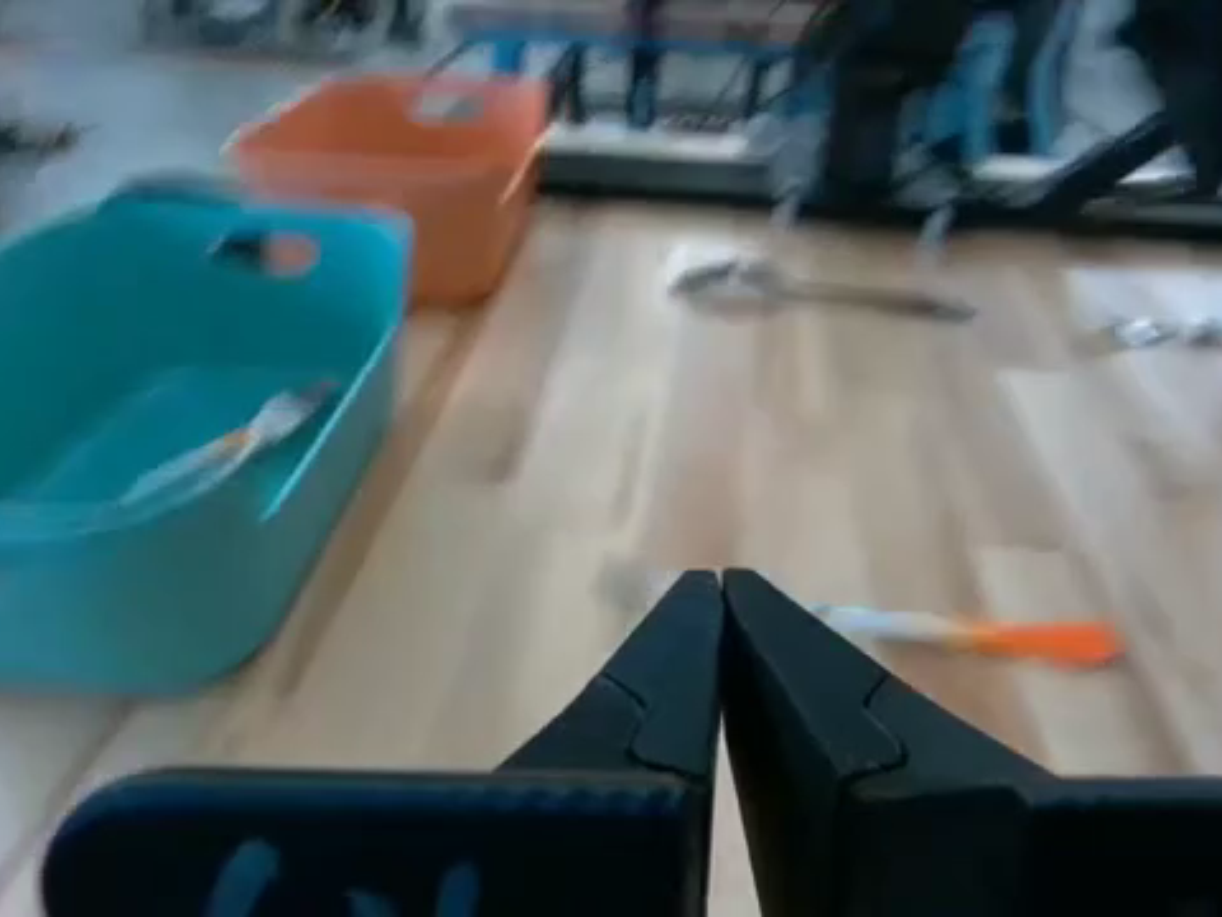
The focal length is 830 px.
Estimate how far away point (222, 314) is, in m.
0.363
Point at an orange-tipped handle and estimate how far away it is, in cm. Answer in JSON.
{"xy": [1080, 645], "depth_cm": 27.4}
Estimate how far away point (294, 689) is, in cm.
24.7
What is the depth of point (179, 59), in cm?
446.4
